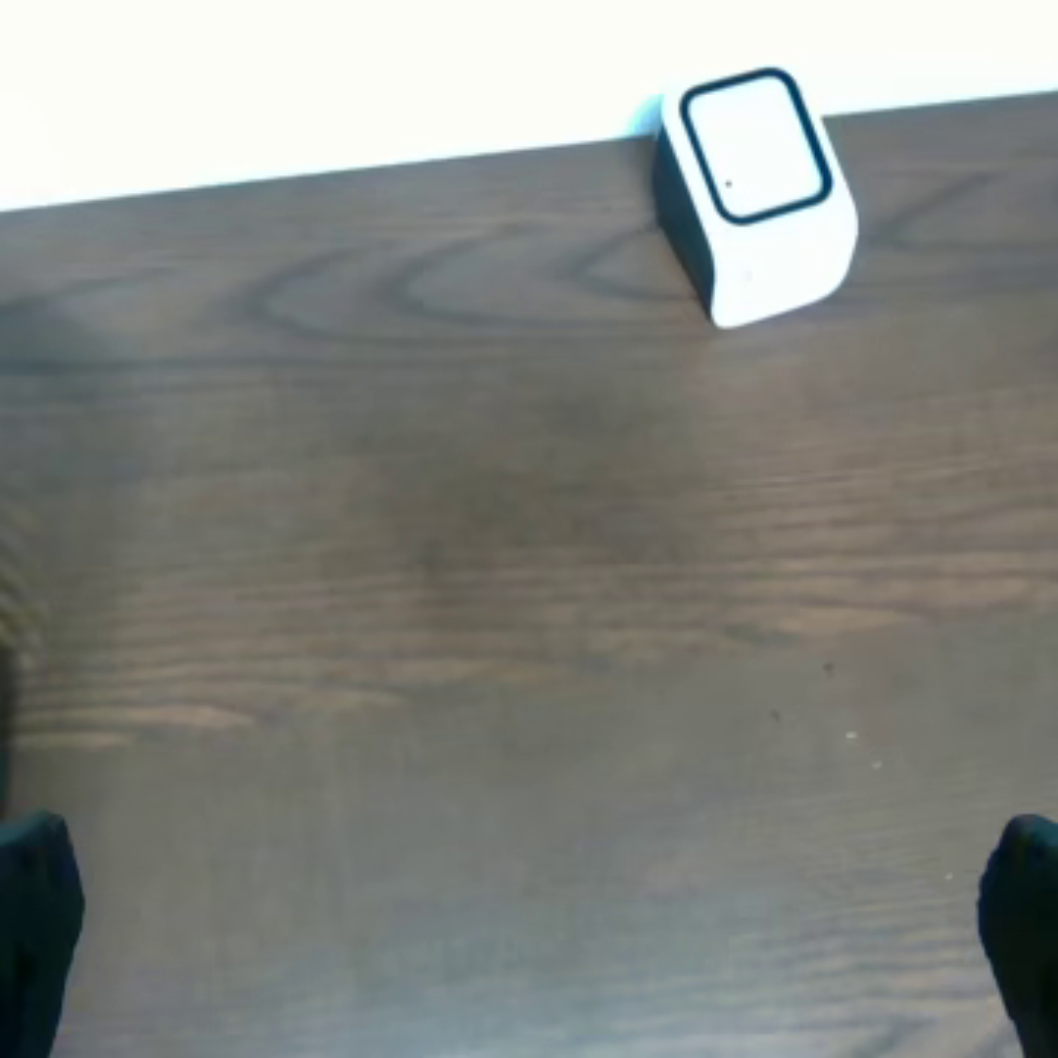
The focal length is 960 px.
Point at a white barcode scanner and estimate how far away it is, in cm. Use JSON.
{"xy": [756, 204], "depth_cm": 52.4}
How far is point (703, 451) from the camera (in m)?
0.538
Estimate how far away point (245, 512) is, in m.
0.522
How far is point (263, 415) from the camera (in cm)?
54.6
